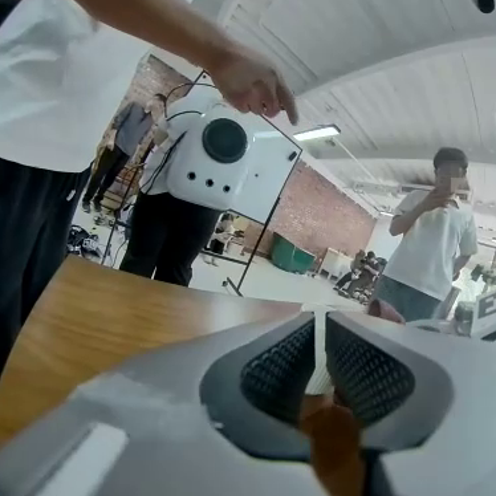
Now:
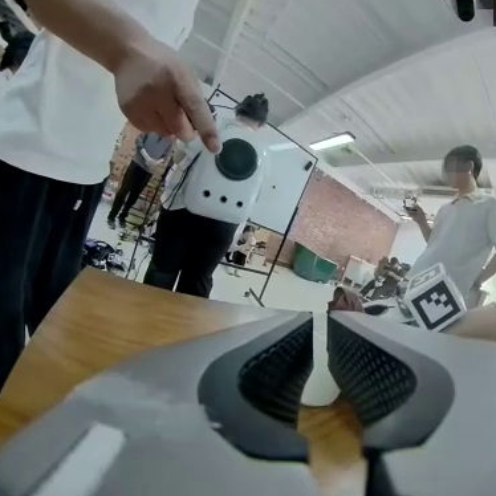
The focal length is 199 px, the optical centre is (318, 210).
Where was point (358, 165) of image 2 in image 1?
[341, 158]
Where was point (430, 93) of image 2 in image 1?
[418, 93]
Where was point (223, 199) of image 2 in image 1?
[209, 183]
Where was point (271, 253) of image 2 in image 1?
[249, 243]
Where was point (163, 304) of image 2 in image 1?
[153, 297]
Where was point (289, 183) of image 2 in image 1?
[272, 172]
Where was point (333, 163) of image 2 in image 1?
[316, 155]
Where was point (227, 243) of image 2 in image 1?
[209, 231]
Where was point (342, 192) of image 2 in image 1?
[323, 185]
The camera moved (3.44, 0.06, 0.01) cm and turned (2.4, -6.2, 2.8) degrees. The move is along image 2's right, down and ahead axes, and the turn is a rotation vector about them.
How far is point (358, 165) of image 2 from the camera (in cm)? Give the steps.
In image 1: (341, 158)
Lens distortion: small
Without the rotation = (341, 158) rotated by (-2.4, 6.2, -2.8) degrees = (360, 164)
Disparity in x = 360 − 358 = 2 px, too small to triangulate
Estimated depth ≈ 407.8 cm
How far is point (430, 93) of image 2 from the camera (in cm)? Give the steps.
In image 1: (418, 93)
Lens distortion: too large to triangulate
Estimated depth ≈ 195.5 cm
